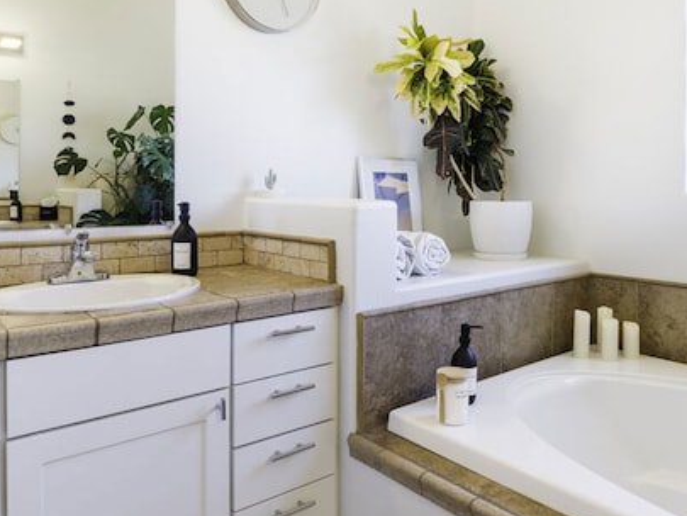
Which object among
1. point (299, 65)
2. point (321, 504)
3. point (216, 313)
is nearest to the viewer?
point (216, 313)

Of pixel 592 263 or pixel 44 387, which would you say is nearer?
pixel 44 387

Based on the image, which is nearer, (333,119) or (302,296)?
(302,296)

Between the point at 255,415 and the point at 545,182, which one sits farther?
the point at 545,182

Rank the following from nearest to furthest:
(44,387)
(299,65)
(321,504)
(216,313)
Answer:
1. (44,387)
2. (216,313)
3. (321,504)
4. (299,65)

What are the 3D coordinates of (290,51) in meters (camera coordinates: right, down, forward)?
(-0.20, -0.77, 2.18)

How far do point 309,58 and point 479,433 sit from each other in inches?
58.6

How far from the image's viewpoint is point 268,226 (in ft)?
6.49

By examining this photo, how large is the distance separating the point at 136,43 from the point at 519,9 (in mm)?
1647

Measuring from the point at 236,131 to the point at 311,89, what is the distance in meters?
0.38

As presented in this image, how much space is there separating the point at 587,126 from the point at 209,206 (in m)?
1.51

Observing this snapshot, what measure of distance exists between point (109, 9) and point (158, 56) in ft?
0.63

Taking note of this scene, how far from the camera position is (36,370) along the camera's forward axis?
118 centimetres

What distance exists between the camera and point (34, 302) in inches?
59.8

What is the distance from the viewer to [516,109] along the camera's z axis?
2.59 m

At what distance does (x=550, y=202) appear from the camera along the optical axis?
2.50m

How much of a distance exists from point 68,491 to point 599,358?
177 centimetres

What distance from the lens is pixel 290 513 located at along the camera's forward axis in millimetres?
1620

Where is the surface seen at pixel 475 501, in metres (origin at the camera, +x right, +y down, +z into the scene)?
(0.29, 0.53, 1.32)

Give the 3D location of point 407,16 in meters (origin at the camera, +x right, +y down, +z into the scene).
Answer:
(0.28, -1.06, 2.53)

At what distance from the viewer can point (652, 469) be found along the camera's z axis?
74.2 inches

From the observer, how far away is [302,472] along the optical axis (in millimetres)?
1639

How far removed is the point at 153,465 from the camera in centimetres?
136
